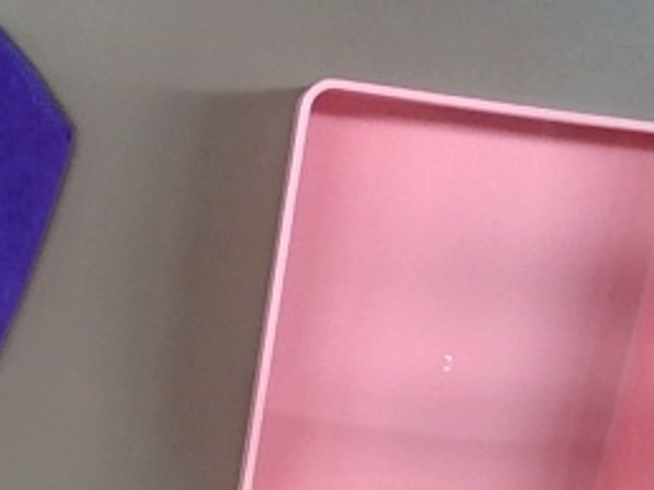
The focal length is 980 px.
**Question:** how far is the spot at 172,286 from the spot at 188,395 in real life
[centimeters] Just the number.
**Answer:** 6.9

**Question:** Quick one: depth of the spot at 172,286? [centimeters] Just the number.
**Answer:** 57.2

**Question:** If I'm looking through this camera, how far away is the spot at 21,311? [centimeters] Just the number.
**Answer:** 56.4

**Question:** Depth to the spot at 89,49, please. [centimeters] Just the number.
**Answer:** 53.6

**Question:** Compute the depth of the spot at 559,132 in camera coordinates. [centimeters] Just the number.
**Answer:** 58.0

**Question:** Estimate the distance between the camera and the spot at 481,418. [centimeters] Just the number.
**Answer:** 61.2

